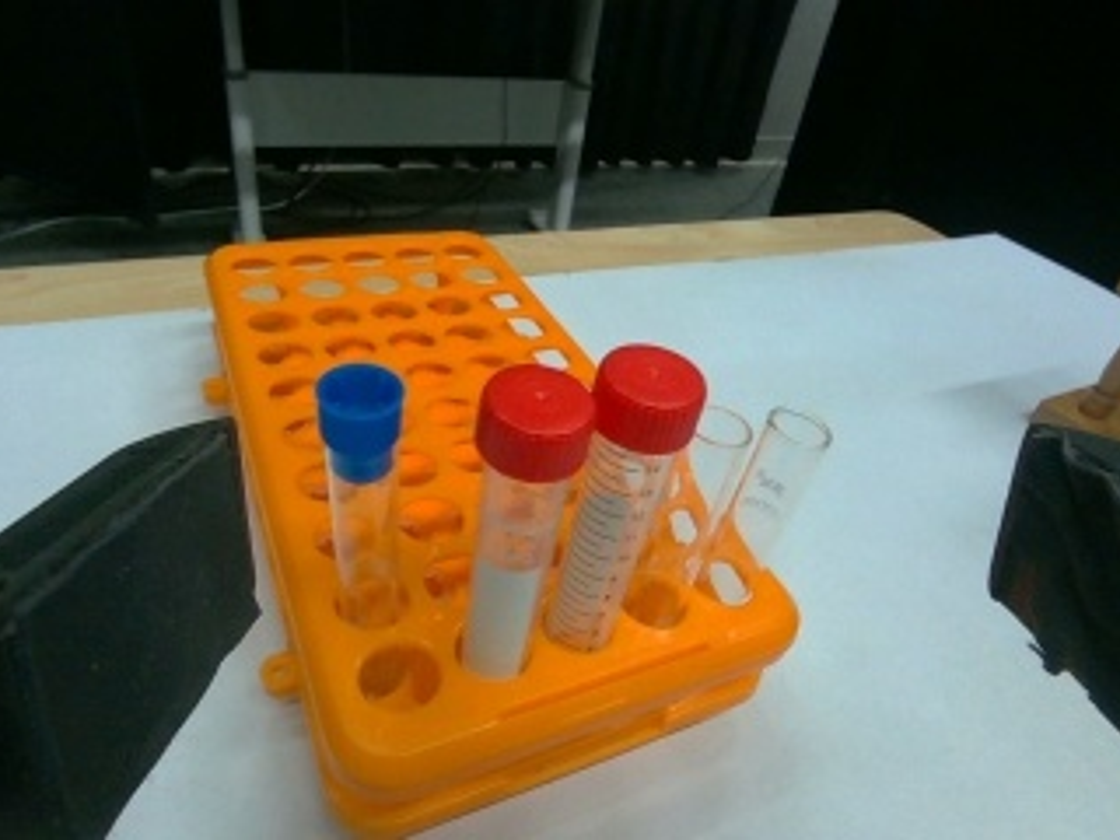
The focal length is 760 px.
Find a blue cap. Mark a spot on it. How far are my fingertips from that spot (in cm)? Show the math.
Where the fingertips would meet: pixel (614, 471), depth: about 11.4 cm
Blue cap: pixel (362, 390), depth: about 14.2 cm
Forward = object depth - fingertip depth = 14.2 - 11.4 = 2.8 cm
Right of the fingertips: about -4.5 cm
Down from the fingertips: about -1.3 cm
Straight-line distance = sqrt(forward^2 + right^2 + down^2) = sqrt(2.8^2 + (-4.5)^2 + (-1.3)^2) = 5.5 cm
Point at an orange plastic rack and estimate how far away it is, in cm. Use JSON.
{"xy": [439, 740], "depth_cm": 15.9}
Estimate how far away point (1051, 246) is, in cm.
108.4
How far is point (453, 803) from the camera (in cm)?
17.8
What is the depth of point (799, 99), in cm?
260.8
